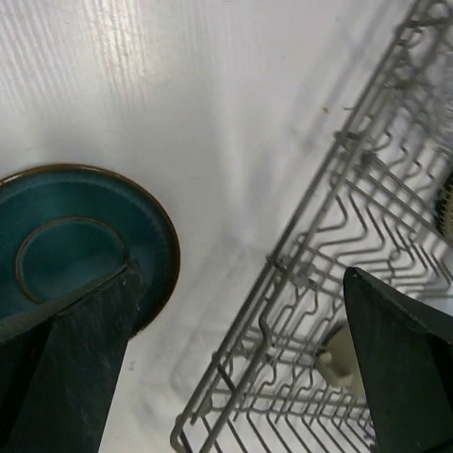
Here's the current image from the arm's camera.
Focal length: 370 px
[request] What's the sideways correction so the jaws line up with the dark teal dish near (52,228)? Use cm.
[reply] Left by 12.4 centimeters.
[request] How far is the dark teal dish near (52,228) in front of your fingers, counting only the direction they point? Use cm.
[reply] 6.5 centimeters.
